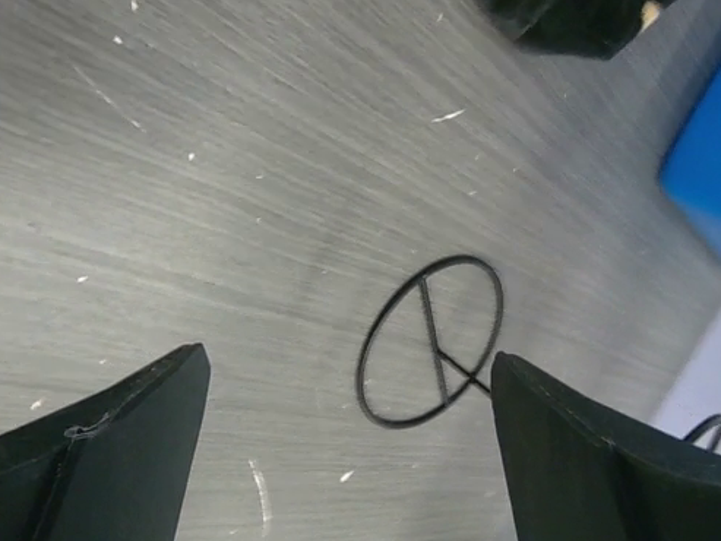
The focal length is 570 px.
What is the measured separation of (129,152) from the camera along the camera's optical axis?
0.243m

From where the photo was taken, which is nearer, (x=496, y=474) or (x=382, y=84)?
(x=382, y=84)

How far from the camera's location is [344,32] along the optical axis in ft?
0.924

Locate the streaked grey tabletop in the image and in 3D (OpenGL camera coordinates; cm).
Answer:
[180, 158], at (-8.1, 5.0, -25.7)

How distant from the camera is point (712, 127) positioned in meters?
0.496

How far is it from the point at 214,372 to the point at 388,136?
16.3 cm

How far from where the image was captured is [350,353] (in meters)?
0.377

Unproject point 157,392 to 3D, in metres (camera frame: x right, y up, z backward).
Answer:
(-0.040, -0.024, -0.111)

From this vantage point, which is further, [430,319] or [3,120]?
[430,319]

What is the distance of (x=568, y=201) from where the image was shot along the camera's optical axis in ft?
1.505

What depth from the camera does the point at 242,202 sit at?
0.934 feet

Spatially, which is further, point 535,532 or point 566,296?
point 566,296

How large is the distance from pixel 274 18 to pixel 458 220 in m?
0.185

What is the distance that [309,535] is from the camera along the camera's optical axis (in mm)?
433

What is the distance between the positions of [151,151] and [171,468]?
167 mm

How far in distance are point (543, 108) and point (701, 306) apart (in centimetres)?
50.5

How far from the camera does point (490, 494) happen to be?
59.9 cm

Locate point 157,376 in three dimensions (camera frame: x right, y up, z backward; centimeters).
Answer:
(-4.2, -2.2, -11.7)
